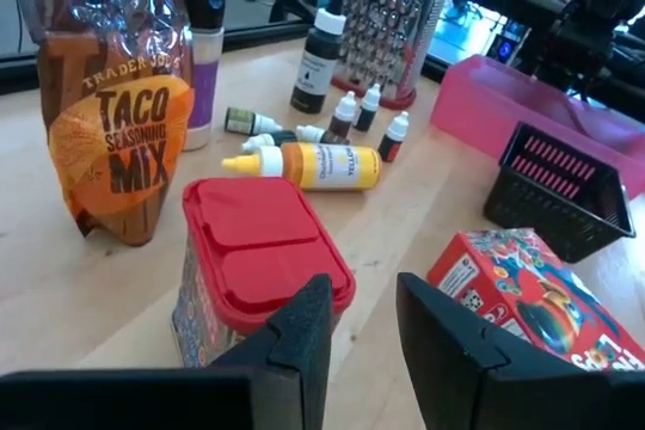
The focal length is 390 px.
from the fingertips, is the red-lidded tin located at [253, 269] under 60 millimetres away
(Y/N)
Y
